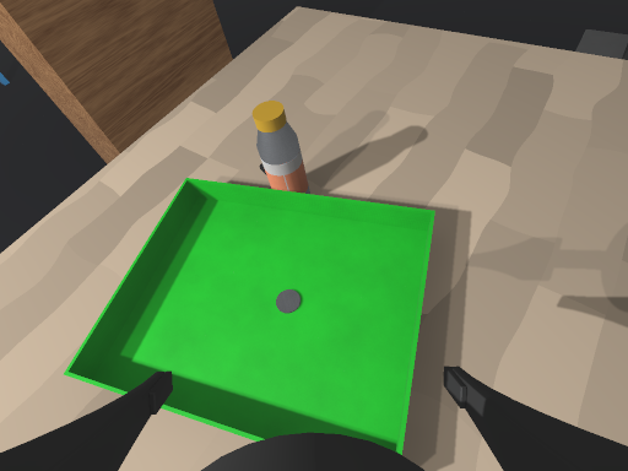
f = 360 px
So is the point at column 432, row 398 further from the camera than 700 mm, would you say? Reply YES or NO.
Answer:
NO
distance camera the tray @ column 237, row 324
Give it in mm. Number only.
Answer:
343
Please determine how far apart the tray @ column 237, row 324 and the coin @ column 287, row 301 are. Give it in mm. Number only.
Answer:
53
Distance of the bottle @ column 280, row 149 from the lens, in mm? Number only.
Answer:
345
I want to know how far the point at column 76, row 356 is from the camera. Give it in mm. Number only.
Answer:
313
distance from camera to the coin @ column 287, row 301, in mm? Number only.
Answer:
347
